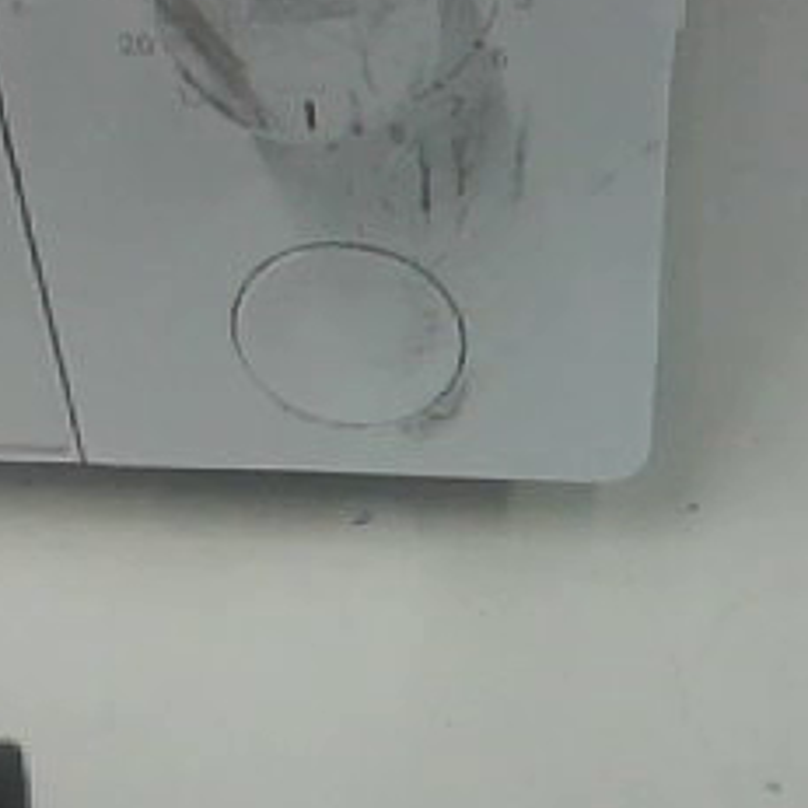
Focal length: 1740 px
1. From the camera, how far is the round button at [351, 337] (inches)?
10.4 in
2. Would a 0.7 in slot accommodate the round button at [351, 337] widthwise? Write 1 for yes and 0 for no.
0
